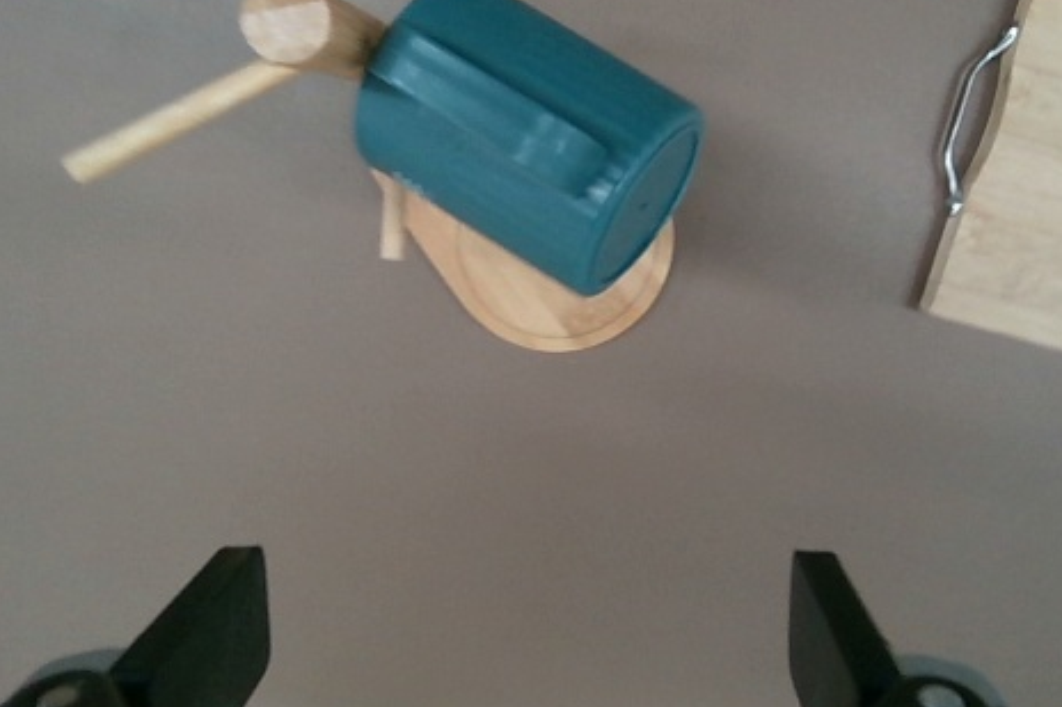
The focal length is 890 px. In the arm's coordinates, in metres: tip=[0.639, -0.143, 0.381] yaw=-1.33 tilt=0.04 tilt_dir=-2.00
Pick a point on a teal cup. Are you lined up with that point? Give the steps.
Teal cup: at (539, 138)
Going straight down, the gripper lands at: (550, 303)
Offset right in the image ~ 0.001 m
Offset up in the image ~ 0.089 m
Image right, in the arm's axes = (cos(yaw), sin(yaw)) = (cos(-1.33), sin(-1.33)) = (0.238, -0.971)
Image up, in the arm's axes = (-sin(yaw), cos(yaw)) = (0.971, 0.238)
Move = offset right * image right + offset up * image up = 0.001 * (0.238, -0.971) + 0.089 * (0.971, 0.238) = (0.087, 0.020) m
Goal = tip + move = (0.639, -0.143) + (0.087, 0.020) = (0.726, -0.123) m
Length of the move = sqrt(0.087**2 + 0.020**2) = 0.089 m
Lined up (within 0.02 m)? 0.089 >= 0.02, so no
